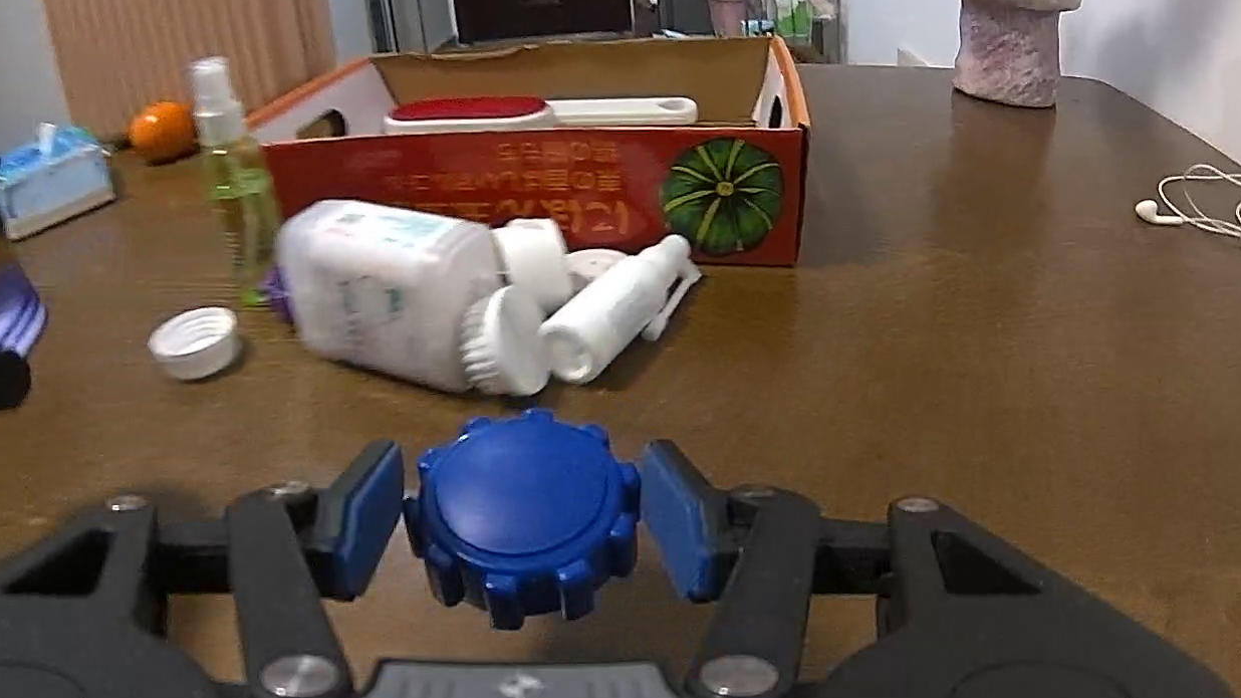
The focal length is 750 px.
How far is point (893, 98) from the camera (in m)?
0.575
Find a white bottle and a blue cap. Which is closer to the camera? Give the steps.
White bottle: at (635, 297), depth ≈ 29.3 cm
Blue cap: at (523, 514), depth ≈ 12.3 cm
Depths: 12.3 < 29.3
Answer: blue cap
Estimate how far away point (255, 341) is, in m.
0.336
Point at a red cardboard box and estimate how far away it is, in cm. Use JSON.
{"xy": [724, 179], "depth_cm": 32.8}
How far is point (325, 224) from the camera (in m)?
0.280
